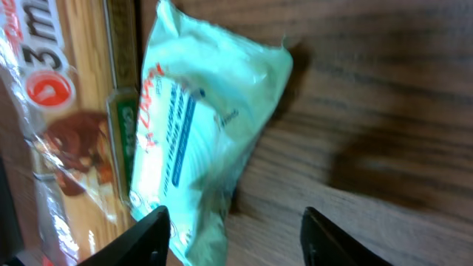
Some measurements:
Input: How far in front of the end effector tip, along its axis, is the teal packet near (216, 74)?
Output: 3.0 cm.
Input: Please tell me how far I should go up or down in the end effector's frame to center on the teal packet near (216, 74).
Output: 5.1 cm up.
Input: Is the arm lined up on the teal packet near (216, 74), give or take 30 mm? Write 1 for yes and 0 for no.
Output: 0
